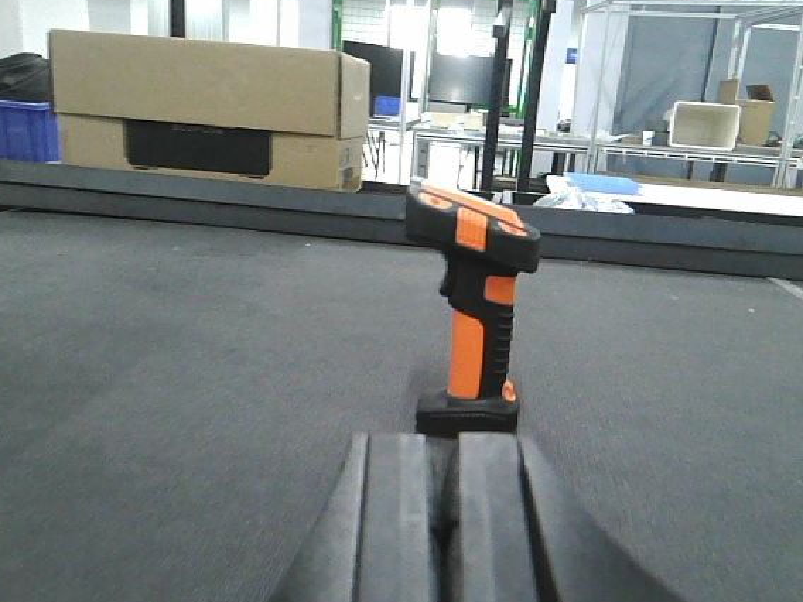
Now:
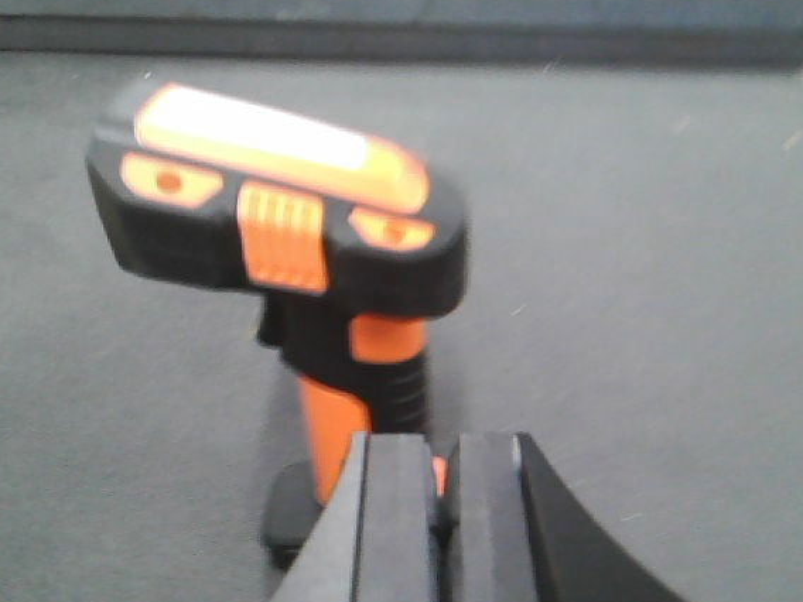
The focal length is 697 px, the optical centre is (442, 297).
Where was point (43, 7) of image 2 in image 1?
[236, 192]
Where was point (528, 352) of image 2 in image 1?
[559, 380]
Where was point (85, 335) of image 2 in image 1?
[287, 347]
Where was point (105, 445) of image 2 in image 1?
[310, 387]
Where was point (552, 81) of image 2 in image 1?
[583, 268]
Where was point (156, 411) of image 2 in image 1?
[336, 378]
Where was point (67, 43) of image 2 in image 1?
[246, 217]
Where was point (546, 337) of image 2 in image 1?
[572, 375]
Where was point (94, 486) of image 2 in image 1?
[307, 399]
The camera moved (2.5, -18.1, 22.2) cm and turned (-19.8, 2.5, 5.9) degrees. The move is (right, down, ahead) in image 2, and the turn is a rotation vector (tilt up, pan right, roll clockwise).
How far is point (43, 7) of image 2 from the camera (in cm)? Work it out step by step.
Match in image 1: (236, 192)
Lens distortion: small
Without the rotation = (236, 192) rotated by (19.8, -2.5, -5.9) degrees = (151, -55)
Shift in x = 151 − 43 = 108 px
Pixels from centre = 151 − 442 = -291 px
Depth = (focal length × move right − pixels from centre × move ahead) ÷ shift = (697 × 2.5 − (-291) × 22.2) ÷ 108 = (1742.5 − (-6460.2)) ÷ 108 = 8202.7 ÷ 108 = 76.0 cm
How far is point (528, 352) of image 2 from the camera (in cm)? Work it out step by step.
Match in image 1: (559, 380)
Lens distortion: small
Without the rotation = (559, 380) rotated by (19.8, -2.5, -5.9) degrees = (525, 125)
Shift in y = 125 − 352 = -227 px
Pixels from centre = 125 − 297 = -172 px
Depth = (focal length × move down − pixels from centre × move ahead) ÷ shift = (697 × (-18.1) − (-172) × 22.2) ÷ (-227) = (-12615.7 − (-3818.4)) ÷ (-227) = -8797.3 ÷ (-227) = 38.8 cm
